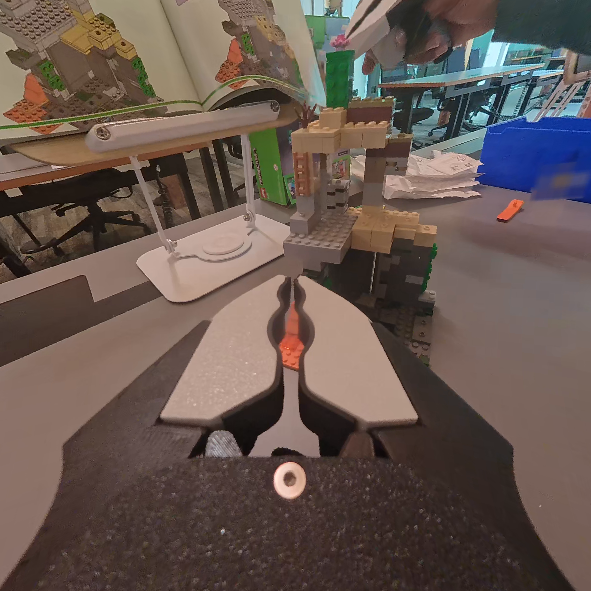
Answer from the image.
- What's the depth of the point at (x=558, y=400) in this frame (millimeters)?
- roughly 195 mm
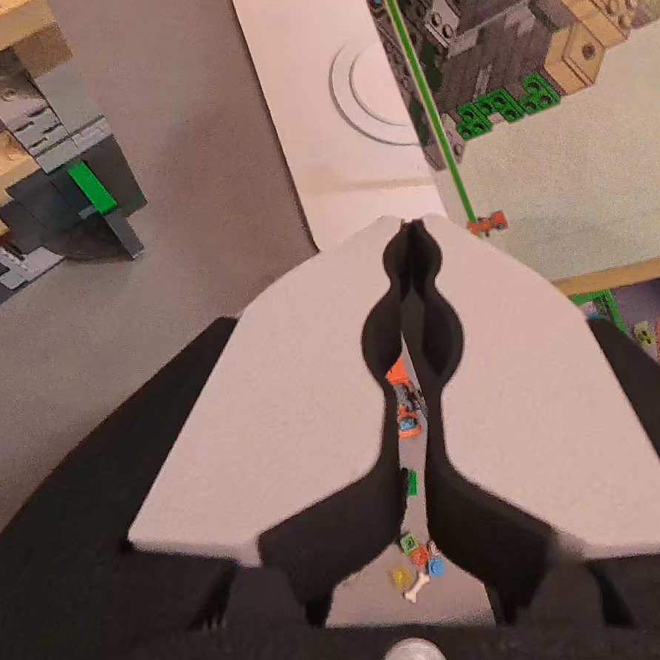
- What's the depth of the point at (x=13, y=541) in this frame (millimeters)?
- roughly 73 mm
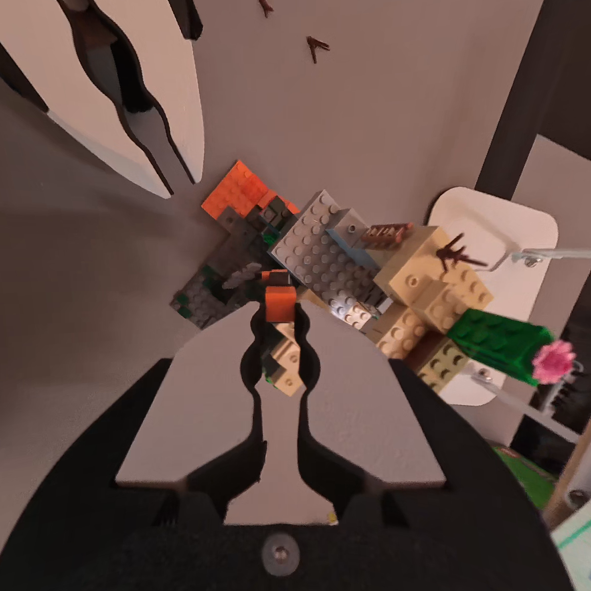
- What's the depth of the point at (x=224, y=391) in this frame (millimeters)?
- roughly 81 mm
